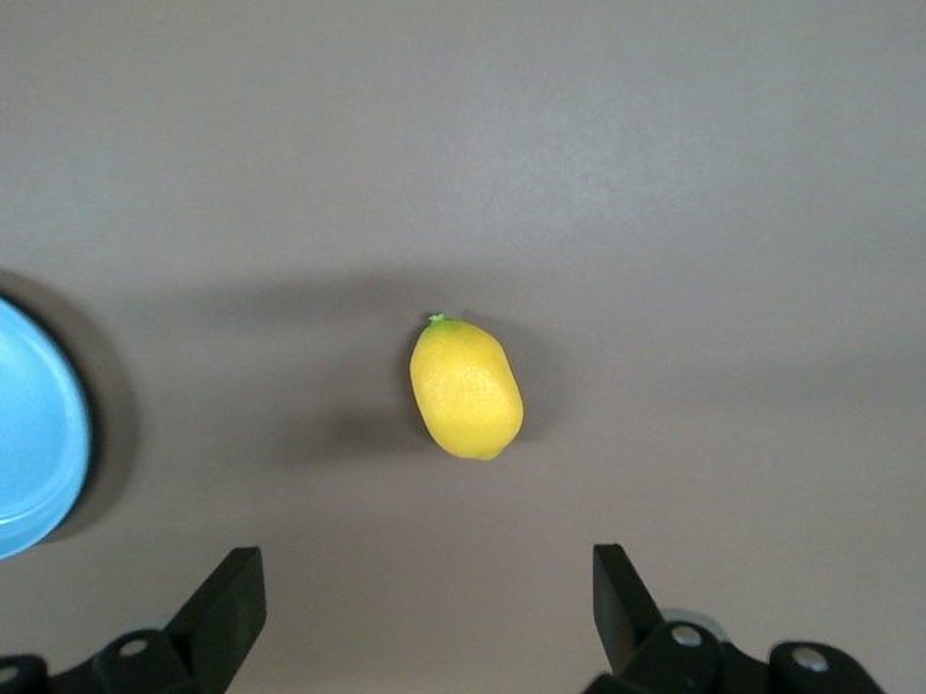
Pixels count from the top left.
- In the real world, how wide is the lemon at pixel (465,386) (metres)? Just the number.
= 0.057
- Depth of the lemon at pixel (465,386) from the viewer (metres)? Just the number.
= 0.317
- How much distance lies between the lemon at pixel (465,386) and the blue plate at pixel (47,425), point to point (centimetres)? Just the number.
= 28.7
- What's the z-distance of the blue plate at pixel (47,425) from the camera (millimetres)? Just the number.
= 371
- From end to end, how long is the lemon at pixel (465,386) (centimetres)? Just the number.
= 9.6
